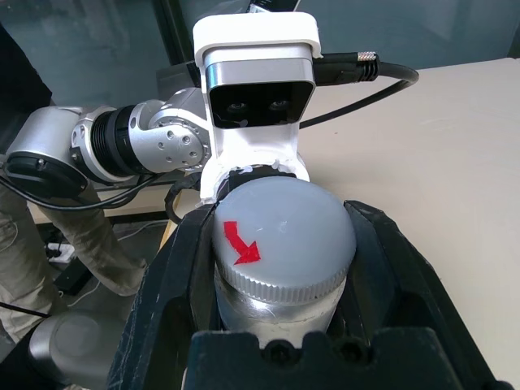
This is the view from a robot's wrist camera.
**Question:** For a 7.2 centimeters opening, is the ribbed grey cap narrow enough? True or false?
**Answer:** true

